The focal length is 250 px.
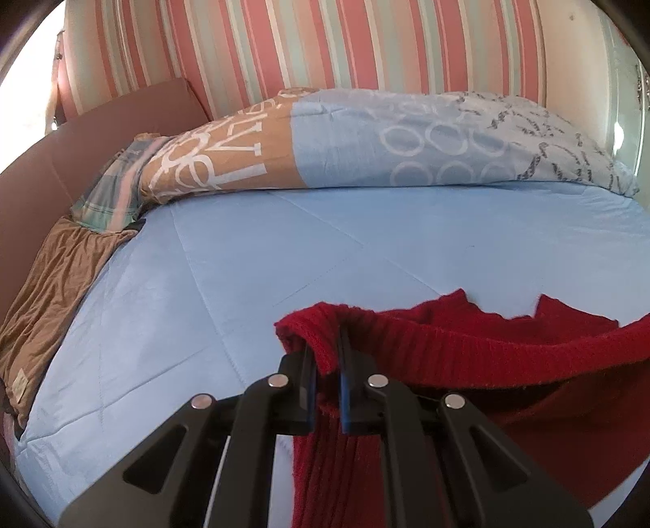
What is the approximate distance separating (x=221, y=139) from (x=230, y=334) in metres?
0.50

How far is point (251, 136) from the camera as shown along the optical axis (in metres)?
0.53

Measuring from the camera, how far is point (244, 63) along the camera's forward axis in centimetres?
105.6

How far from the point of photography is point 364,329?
128 mm

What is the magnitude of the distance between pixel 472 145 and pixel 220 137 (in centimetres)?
60.8

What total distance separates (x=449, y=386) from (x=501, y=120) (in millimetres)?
730

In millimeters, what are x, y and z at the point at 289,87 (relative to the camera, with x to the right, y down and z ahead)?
(-208, -1032, 1167)

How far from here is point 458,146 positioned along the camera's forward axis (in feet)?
1.41

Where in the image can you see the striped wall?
(325, 41)

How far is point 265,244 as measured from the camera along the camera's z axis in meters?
0.43

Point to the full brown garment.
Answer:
(53, 293)

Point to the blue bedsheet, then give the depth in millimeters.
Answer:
[284, 252], 407 millimeters

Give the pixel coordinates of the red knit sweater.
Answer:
[507,365]

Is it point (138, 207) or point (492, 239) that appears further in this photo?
point (138, 207)

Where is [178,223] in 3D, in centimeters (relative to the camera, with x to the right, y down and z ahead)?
(-38.7, -11.2, 57.1)

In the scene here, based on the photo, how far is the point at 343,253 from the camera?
380 millimetres

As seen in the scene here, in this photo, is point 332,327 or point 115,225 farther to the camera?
point 115,225

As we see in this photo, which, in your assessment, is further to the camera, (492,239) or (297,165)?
(297,165)

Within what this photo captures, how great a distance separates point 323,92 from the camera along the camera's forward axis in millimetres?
765

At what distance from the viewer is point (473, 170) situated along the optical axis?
43.7cm

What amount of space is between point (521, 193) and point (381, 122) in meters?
0.36
